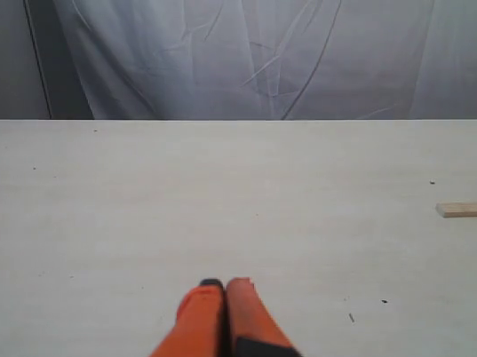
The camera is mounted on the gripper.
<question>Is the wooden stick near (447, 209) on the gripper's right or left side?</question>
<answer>right</answer>
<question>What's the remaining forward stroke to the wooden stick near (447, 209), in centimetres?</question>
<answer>33.5 cm</answer>
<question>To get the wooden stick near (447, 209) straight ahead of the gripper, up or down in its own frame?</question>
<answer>down</answer>
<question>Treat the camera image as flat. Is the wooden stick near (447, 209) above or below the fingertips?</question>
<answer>above</answer>
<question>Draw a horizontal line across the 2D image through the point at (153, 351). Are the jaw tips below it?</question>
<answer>no</answer>
